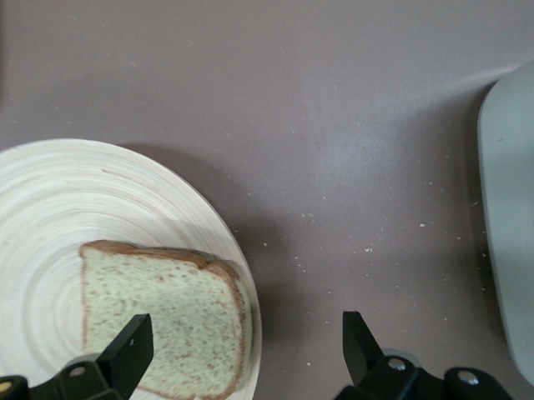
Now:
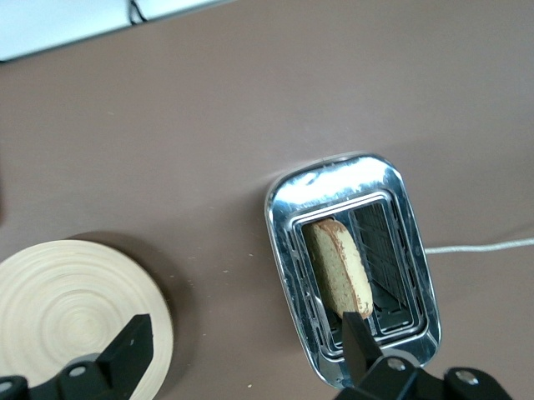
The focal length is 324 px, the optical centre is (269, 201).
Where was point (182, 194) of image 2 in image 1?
[308, 91]
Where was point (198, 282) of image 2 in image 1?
[314, 263]
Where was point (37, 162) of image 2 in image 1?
[63, 10]
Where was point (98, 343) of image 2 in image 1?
hidden
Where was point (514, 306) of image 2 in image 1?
out of view
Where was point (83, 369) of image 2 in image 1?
on the gripper
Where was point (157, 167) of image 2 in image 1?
[269, 35]
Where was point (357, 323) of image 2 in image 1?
on the gripper
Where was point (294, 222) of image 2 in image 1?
out of view
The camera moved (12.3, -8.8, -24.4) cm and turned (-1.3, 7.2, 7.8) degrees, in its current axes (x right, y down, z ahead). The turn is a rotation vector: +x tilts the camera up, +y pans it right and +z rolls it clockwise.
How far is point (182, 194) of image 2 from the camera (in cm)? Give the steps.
In image 1: (308, 91)
Lens distortion: small
With the camera's turn undone = (308, 91) rotated by (1.3, -7.2, -7.8) degrees = (252, 82)
Disparity in y = 82 - 194 = -112 px
Pixels from centre = 82 - 201 = -119 px
Depth = (focal length * move down - pixels from centre * move ahead) / disparity = (324 * (-8.8) - (-119) * (-24.4)) / (-112) = (-2851.2 - 2903.6) / (-112) = -5754.8 / (-112) = 51.4 cm
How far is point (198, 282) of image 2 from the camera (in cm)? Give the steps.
In image 1: (314, 263)
Lens distortion: small
With the camera's turn undone = (314, 263) rotated by (1.3, -7.2, -7.8) degrees = (280, 251)
Disparity in x = 280 - 198 = 82 px
Pixels from centre = 280 - 269 = 11 px
Depth = (focal length * move right - pixels from centre * move ahead) / disparity = (324 * 12.3 - 11 * (-24.4)) / 82 = (3985.2 - (-268.4)) / 82 = 4253.6 / 82 = 51.9 cm
